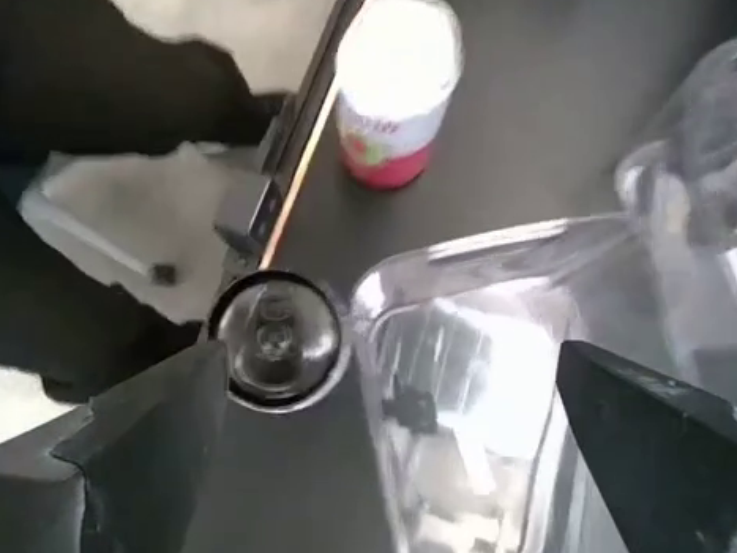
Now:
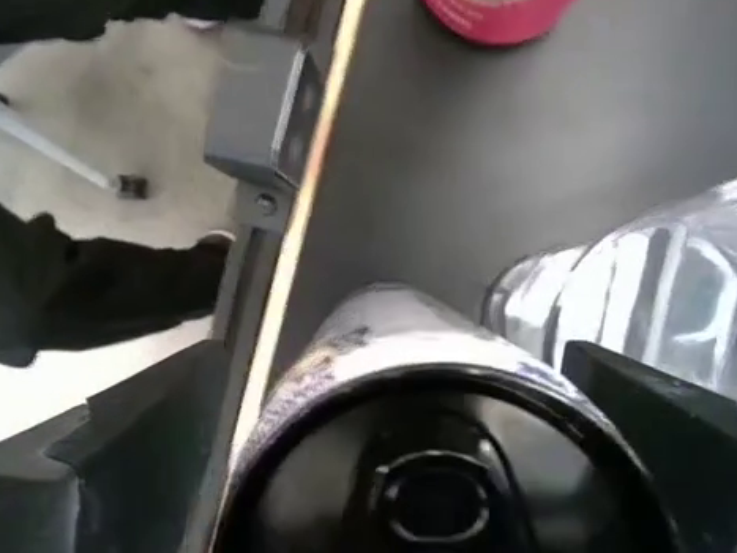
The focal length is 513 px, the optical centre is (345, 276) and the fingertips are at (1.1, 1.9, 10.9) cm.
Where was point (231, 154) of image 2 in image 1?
[230, 226]
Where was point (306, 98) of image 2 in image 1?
[271, 205]
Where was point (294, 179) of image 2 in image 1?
[260, 244]
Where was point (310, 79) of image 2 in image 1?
[274, 196]
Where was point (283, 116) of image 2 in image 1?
[257, 210]
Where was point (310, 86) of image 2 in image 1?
[274, 199]
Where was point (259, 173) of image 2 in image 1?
[241, 241]
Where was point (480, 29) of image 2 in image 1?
[376, 179]
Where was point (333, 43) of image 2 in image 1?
[291, 181]
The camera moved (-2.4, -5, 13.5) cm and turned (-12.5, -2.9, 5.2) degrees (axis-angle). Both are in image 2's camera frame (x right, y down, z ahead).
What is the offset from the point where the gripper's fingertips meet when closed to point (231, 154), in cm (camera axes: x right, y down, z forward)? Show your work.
Same point in image 1: (230, 226)
Lens distortion: small, but the shift is too small to rely on once the turn is undone
Depth by eye ≈ 14.0 cm
Right of the camera = (x − centre x) × depth ÷ focal length = (231 − 345) × 14.0 ÷ 513 = -3.1 cm
Down from the camera = (y − centre y) × depth ÷ focal length = (154 − 276) × 14.0 ÷ 513 = -3.3 cm
From the fingertips = (right, down, depth) − fingertips = (-3.1, -3.3, 14.0) − (1.1, 1.9, 10.9) = (-4.2, -5.2, 3.1) cm
If I closed now, would that point be between the fingertips? no
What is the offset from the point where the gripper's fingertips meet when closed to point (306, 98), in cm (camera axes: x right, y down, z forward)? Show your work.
Same point in image 1: (271, 205)
Lens distortion: small
Without the rotation = (271, 205) rotated by (12.5, 2.9, -5.2) degrees = (282, 93)
Shift in x = 282 − 306 = -24 px
Pixels from centre = 282 − 345 = -63 px
Depth = (focal length × move right − pixels from centre × move ahead) ÷ shift = (513 × (-2.4) − (-63) × 13.5) ÷ (-24) = (-1231.2 − (-850.5)) ÷ (-24) = -380.7 ÷ (-24) = 15.9 cm
Right of the camera = (x − centre x) × depth ÷ focal length = (306 − 345) × 15.9 ÷ 513 = -1.2 cm
Down from the camera = (y − centre y) × depth ÷ focal length = (98 − 276) × 15.9 ÷ 513 = -5.5 cm
From the fingertips = (right, down, depth) − fingertips = (-1.2, -5.5, 15.9) − (1.1, 1.9, 10.9) = (-2.3, -7.4, 5.0) cm
If I closed now, would that point be between the fingertips? no
